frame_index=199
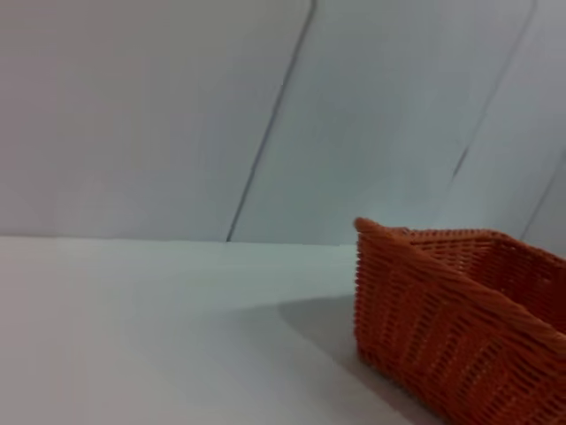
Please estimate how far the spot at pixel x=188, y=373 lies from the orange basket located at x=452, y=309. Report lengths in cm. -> 18.1
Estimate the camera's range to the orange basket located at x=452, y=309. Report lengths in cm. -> 36.3
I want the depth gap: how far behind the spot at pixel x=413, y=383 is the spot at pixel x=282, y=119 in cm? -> 13.1
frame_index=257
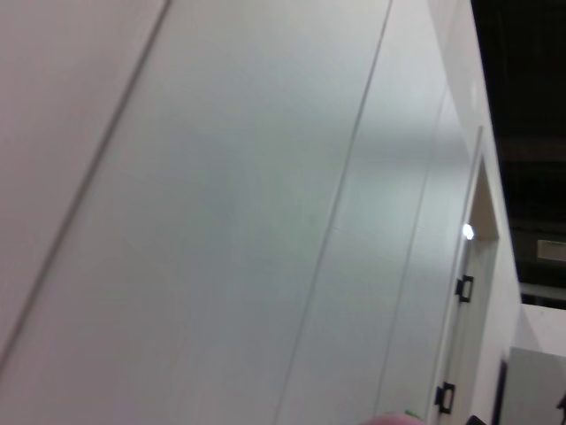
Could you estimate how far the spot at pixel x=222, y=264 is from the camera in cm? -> 40.0
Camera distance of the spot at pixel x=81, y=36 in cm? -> 28.2
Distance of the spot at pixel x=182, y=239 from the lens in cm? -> 35.9
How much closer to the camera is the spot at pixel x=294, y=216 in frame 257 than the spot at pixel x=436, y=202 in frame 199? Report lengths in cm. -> 28.4
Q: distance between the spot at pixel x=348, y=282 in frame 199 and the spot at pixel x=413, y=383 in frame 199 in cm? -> 20.5
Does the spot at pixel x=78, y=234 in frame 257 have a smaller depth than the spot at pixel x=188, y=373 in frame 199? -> yes
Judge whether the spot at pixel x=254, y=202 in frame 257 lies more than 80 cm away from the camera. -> no
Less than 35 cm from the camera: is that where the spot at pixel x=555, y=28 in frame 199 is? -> no
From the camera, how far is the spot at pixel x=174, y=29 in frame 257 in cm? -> 33.6
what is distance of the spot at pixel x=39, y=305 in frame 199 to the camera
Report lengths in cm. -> 37.3
